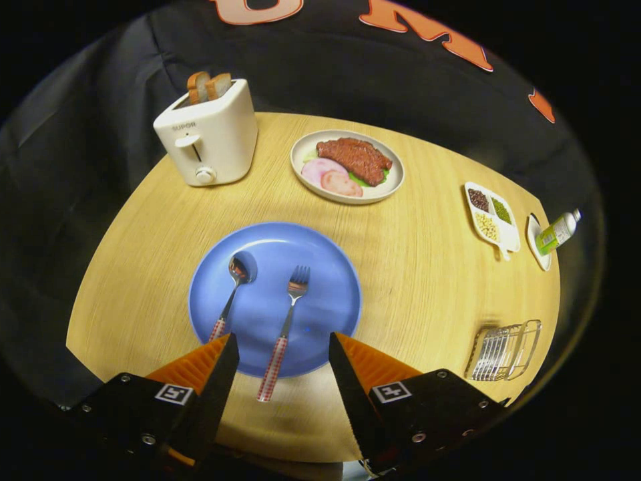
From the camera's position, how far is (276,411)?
175mm

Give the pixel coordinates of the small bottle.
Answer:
(557,231)

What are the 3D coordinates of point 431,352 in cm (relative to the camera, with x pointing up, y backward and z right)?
(-16.1, -22.3, 15.3)

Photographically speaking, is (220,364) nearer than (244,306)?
Yes

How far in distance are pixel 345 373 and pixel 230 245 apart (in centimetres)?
21.4

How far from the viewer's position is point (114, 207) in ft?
1.78

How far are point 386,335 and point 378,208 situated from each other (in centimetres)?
20.7

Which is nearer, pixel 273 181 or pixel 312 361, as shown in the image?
pixel 312 361

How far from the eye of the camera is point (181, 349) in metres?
0.20

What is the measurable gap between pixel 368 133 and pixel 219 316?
1.663ft

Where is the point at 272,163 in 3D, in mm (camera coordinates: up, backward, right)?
(160, -365, -82)

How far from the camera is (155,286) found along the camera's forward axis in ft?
0.78

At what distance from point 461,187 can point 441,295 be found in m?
0.27

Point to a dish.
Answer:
[531, 234]

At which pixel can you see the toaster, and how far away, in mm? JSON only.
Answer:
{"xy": [208, 137], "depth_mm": 231}

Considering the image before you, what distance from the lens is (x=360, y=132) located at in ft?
1.46

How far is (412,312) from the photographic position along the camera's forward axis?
0.25m

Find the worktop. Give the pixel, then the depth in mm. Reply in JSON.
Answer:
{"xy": [425, 267], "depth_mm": 280}

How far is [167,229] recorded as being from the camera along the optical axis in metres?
0.28

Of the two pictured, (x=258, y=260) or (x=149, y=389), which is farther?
(x=258, y=260)

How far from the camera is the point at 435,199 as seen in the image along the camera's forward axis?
0.35 m
